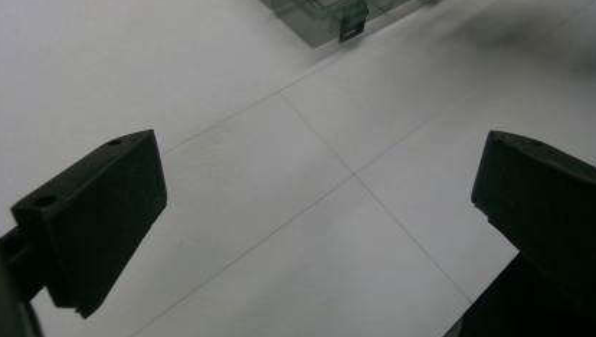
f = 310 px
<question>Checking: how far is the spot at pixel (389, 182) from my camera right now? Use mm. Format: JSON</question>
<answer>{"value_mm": 224}</answer>
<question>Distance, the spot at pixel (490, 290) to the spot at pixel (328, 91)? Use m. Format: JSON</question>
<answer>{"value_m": 0.181}</answer>
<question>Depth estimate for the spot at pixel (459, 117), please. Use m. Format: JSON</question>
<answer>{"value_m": 0.256}</answer>
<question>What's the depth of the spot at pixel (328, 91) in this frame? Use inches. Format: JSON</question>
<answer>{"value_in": 10.2}</answer>
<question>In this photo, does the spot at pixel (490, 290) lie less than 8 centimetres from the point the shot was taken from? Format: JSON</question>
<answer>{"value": false}</answer>
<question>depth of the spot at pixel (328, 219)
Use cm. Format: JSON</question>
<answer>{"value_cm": 20.8}</answer>
